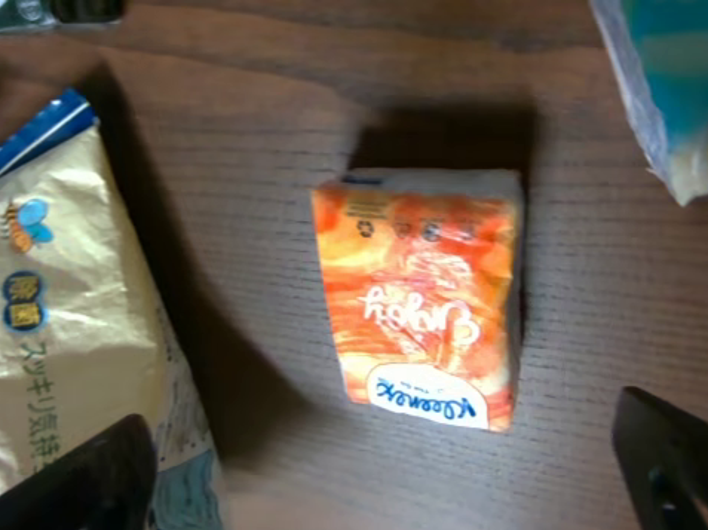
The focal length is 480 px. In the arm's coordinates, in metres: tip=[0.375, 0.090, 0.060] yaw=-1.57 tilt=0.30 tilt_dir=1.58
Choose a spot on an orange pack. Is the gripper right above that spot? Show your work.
Orange pack: pixel (419, 296)
Going straight down, the gripper lands at: (412, 332)
Offset right in the image: about 0.001 m
Offset up in the image: about 0.012 m
Image right, in the arm's axes = (cos(yaw), sin(yaw)) = (cos(-1.57), sin(-1.57)) = (0.001, -1.000)
Image up, in the arm's axes = (-sin(yaw), cos(yaw)) = (1.000, 0.001)
Move = offset right * image right + offset up * image up = 0.001 * (0.001, -1.000) + 0.012 * (1.000, 0.001) = (0.012, -0.001) m
Target = tip + move = (0.375, 0.090) + (0.012, -0.001) = (0.387, 0.089) m
Distance to move = sqrt(0.012^2 + (-0.001)^2) = 0.012 m
Lined up (within 0.02 m)? 0.012 < 0.02, so yes
